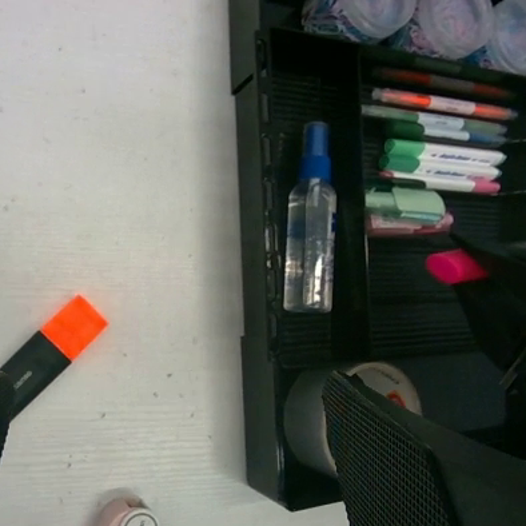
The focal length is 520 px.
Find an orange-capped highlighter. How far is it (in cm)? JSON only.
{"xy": [64, 337], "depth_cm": 30.5}
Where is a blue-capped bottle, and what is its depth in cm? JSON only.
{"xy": [310, 236], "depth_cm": 34.9}
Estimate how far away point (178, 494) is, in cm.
34.4
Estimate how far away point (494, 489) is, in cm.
6.8
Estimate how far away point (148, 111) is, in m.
0.340
